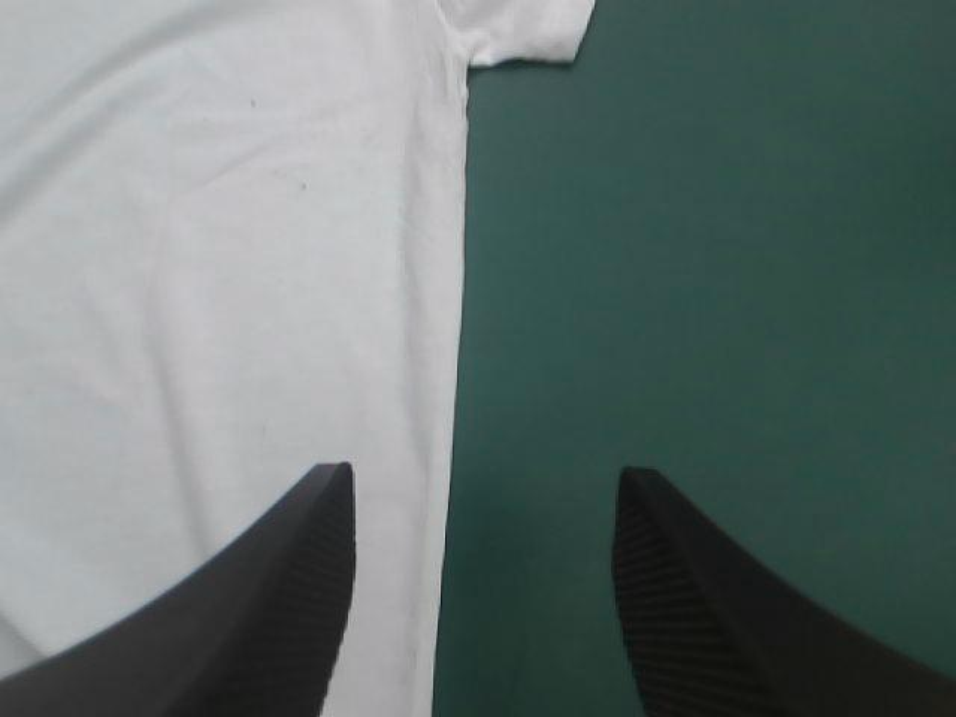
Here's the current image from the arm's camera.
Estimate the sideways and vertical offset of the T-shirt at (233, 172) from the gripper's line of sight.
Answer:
left 5.0 in, then up 0.5 in
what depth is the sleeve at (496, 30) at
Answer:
about 15.9 in
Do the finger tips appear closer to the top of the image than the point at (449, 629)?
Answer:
yes
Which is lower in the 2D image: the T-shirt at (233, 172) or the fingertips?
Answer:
the fingertips
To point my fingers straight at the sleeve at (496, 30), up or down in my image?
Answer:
up
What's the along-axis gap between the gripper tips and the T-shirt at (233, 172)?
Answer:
about 10.9 in
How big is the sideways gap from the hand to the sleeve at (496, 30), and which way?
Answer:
right 0.3 in
